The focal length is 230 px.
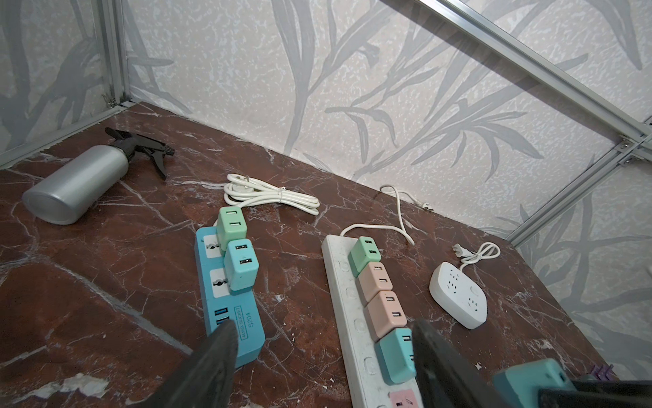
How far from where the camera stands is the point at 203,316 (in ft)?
0.858

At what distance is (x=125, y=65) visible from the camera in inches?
19.43

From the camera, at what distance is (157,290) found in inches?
10.31

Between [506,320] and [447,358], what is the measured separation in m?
0.552

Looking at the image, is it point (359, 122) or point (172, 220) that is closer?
point (172, 220)

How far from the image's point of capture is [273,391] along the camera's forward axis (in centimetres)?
23.8

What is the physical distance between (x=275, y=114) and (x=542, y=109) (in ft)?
2.171

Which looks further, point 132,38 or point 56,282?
point 132,38

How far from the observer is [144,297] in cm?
25.2

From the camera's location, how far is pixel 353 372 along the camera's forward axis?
0.856 ft

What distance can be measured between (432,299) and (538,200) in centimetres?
58.1

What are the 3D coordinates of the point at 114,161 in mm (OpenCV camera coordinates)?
(-294, -54, 319)

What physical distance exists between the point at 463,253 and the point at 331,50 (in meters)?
0.538

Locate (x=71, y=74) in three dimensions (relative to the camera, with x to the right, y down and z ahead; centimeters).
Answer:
(-47.1, -22.3, 42.5)

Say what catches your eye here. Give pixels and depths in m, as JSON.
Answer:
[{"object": "green adapter", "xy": [231, 223], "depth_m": 0.272}, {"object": "blue power strip", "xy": [252, 318], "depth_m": 0.251}, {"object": "teal adapter", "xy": [241, 262], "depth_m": 0.242}]

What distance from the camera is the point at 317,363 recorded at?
27.4cm

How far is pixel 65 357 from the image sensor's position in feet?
0.651

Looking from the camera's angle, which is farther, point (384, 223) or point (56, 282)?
point (384, 223)
